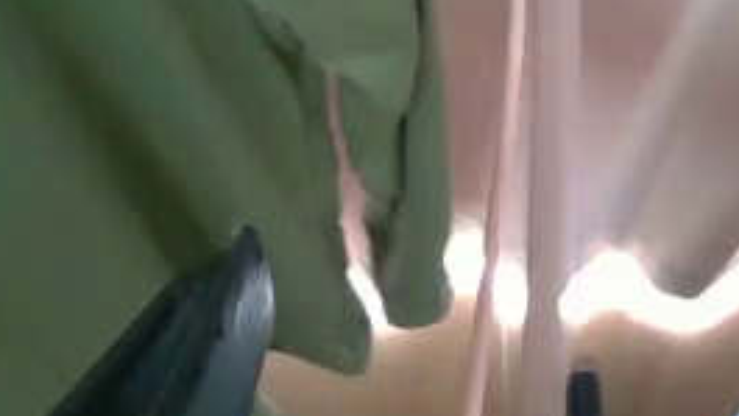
<question>which one closer to camera, the spot at (151, 361) or the spot at (600, 367)?</question>
<answer>spot at (151, 361)</answer>
<question>Could you work out the distance between the spot at (397, 411) and the spot at (500, 361) in centimetres? Digits only.</question>
<answer>14.0</answer>
<question>Along the camera's viewing axis, how much farther is the spot at (598, 283) than the spot at (575, 135) in centimetres? Digits only.</question>
<answer>29.6</answer>
<question>Distance of the spot at (397, 411) from the lens in centimetres? Digits only.</question>
<answer>101.9</answer>
